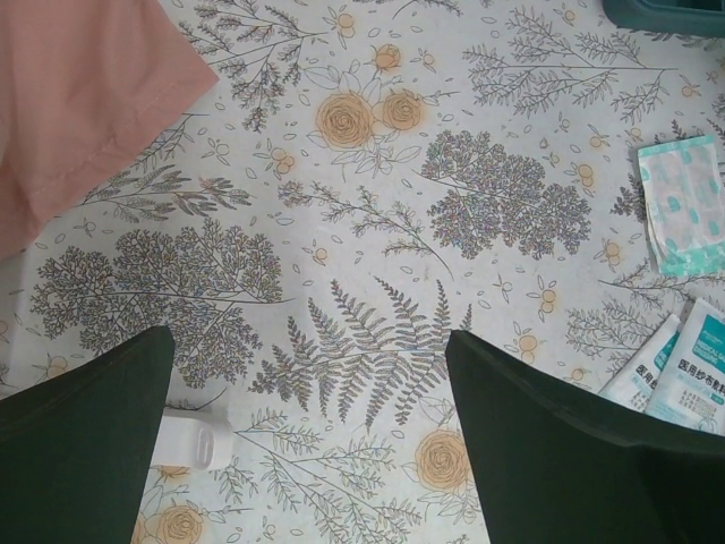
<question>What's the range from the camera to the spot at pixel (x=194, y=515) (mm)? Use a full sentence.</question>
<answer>In camera coordinates, the spot at pixel (x=194, y=515) has a depth of 292 millimetres.</answer>
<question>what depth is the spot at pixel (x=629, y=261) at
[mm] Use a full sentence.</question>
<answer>In this image, the depth of the spot at pixel (x=629, y=261) is roughly 368 millimetres.</answer>
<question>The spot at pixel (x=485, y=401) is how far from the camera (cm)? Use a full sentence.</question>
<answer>The distance between the lens and the spot at pixel (x=485, y=401) is 11.9 centimetres.</answer>
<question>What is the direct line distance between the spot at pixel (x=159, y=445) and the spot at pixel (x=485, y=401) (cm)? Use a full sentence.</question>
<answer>The vector from the spot at pixel (x=159, y=445) to the spot at pixel (x=485, y=401) has a length of 22.2 centimetres.</answer>
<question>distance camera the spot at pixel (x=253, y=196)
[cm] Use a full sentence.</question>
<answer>The z-distance from the camera to the spot at pixel (x=253, y=196) is 31.5 centimetres.</answer>
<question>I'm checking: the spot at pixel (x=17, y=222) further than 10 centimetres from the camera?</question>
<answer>Yes.</answer>
